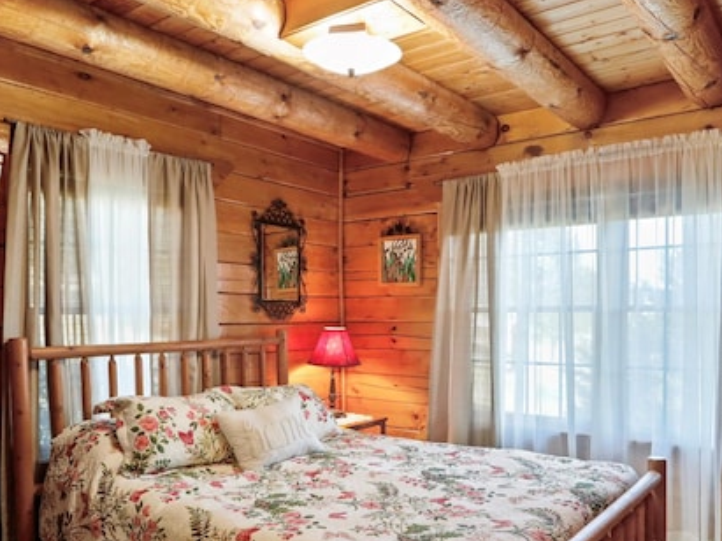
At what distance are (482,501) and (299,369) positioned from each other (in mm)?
2090

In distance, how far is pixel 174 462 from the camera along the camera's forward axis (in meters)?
2.36

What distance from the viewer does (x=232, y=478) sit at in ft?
7.56

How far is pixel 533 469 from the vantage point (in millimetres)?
2398

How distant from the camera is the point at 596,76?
128 inches

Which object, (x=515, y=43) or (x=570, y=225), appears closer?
(x=515, y=43)

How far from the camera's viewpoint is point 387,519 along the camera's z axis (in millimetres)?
1855

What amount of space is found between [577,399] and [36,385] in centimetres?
264

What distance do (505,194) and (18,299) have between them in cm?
256

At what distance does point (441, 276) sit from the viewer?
3.82m

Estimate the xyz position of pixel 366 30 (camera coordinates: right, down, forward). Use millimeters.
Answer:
(19, -888, 2388)

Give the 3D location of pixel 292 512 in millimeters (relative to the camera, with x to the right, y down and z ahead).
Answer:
(-216, 764, 1913)

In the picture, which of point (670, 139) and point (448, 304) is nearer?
point (670, 139)

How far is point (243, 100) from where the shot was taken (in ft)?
10.2

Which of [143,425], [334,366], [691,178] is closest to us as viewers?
[143,425]

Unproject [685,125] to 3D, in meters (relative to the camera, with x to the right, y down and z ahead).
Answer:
(1.64, -0.72, 3.22)

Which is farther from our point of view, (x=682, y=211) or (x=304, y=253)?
(x=304, y=253)

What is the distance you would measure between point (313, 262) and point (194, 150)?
3.65ft

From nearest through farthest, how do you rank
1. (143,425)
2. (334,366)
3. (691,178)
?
1. (143,425)
2. (691,178)
3. (334,366)

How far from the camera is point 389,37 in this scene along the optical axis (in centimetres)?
255

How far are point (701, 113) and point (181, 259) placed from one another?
2711mm

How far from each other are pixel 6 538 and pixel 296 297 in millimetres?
2030

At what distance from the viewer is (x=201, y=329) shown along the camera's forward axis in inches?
127
